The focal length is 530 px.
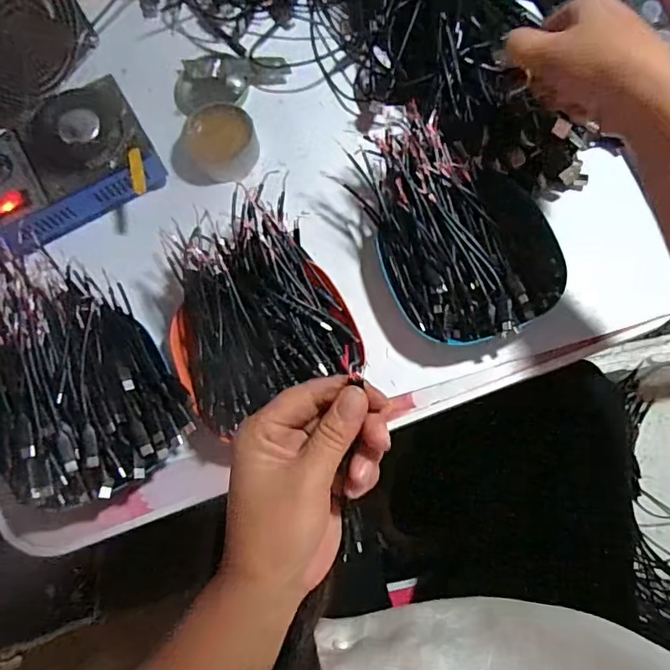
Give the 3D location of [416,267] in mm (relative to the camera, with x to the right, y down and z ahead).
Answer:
(65, -53, 415)

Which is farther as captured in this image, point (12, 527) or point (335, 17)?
point (335, 17)

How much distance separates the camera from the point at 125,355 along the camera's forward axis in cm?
40.8

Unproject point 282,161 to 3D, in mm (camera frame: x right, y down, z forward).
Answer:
(-47, -159, 494)

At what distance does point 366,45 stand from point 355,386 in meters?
0.38

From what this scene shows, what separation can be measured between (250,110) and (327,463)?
1.223 feet

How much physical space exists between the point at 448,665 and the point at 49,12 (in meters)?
0.60

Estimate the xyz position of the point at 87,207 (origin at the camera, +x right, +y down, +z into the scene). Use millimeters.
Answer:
(-208, -107, 465)

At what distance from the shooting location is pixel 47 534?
404 mm

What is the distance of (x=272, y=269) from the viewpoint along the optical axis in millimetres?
404

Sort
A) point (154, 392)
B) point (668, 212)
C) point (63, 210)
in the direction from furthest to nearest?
point (63, 210)
point (154, 392)
point (668, 212)

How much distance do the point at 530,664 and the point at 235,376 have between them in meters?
0.25

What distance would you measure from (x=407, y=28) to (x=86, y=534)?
0.49 m

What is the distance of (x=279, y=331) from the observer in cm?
38.3

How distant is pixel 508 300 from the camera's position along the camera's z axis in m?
0.39

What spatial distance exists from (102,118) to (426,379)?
1.127ft

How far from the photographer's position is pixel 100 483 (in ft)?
1.25

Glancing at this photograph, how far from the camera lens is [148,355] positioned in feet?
1.35

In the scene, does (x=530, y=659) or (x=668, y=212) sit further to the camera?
(x=668, y=212)

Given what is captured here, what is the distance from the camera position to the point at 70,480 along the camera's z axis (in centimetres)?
37.4

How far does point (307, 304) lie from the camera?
402 mm

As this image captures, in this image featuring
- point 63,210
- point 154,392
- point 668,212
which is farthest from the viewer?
point 63,210
